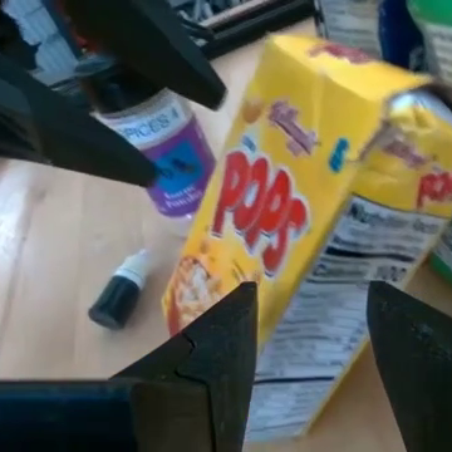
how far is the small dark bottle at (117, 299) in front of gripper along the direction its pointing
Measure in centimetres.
9.3 centimetres or so.

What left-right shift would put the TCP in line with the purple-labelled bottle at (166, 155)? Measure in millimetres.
67 millimetres left or so.

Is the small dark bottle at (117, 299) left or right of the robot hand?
Left.

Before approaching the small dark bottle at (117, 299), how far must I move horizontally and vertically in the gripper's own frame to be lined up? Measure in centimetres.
Go 9.4 centimetres left and 5.6 centimetres down.

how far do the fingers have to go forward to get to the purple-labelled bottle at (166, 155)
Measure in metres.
Something like 0.118 metres.

